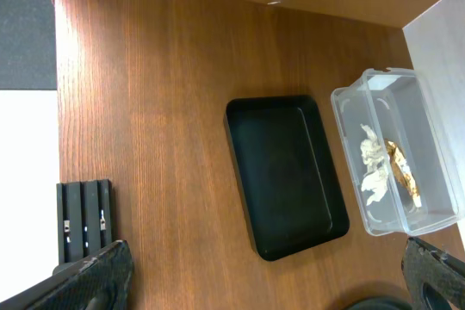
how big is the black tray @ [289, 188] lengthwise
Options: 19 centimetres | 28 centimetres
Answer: 28 centimetres
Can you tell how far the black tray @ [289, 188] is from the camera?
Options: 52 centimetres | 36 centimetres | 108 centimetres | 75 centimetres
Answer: 52 centimetres
